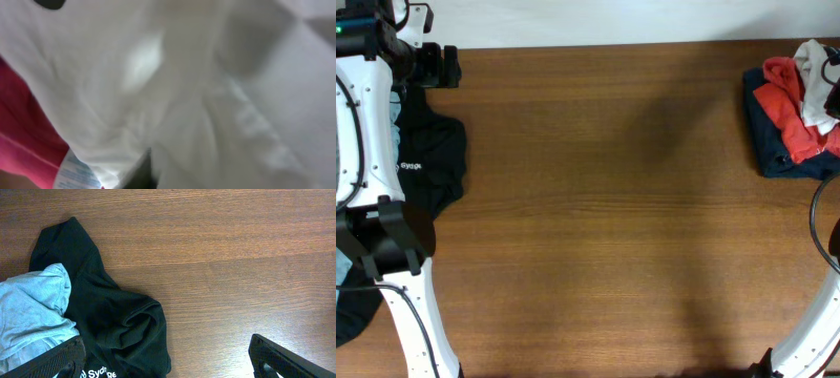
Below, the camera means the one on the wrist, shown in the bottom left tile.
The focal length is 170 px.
Q: Nearer to the end effector: the black shirt at pixel 105,326 or the pale grey-blue shirt at pixel 29,315?
A: black shirt
